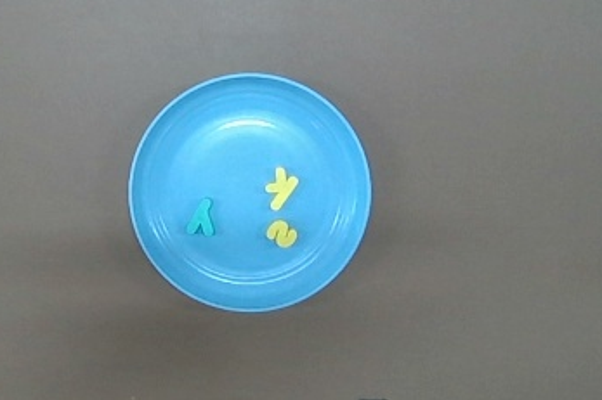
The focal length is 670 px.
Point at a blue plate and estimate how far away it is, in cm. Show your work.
Pixel: (250, 180)
Edges: (129, 192), (370, 192)
Size in the image = 370 − 129 = 241 px
True size ≈ 19.7 cm
Depth = focal length × true size / size in the image = 670 × 19.7 / 241 = 54.8 cm
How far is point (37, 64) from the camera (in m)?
0.565
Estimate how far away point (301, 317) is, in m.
0.583
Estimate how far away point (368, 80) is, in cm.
56.3
